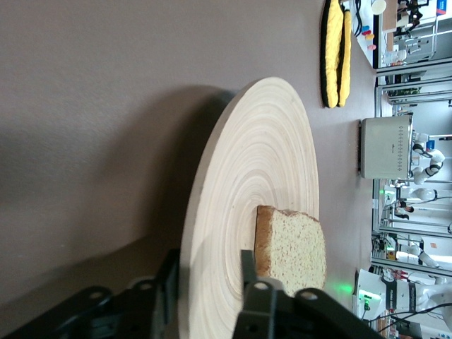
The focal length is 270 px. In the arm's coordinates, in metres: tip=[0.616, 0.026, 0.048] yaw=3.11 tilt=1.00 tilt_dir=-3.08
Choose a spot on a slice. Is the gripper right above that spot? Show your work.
Slice: at (289, 244)
Where the gripper would land: (201, 273)
Gap right in the image ≈ 0.164 m
Gap up in the image ≈ -0.021 m, after correcting for the viewing angle (in raw pixels, the point is above the landing spot)
Image right, in the arm's axes = (cos(yaw), sin(yaw)) = (cos(3.11), sin(3.11)) = (-1.000, 0.032)
Image up, in the arm's axes = (-sin(yaw), cos(yaw)) = (-0.032, -1.000)
Move = gap right × image right + gap up × image up = 0.164 × (-1.000, 0.032) + (-0.021) × (-0.032, -1.000) = (-0.163, 0.026) m
Goal = tip + move = (0.616, 0.026) + (-0.163, 0.026) = (0.453, 0.052) m
Distance to move = √((-0.163)² + 0.026²) = 0.165 m
Lined up (within 0.02 m)? 0.165 ≥ 0.02, so no
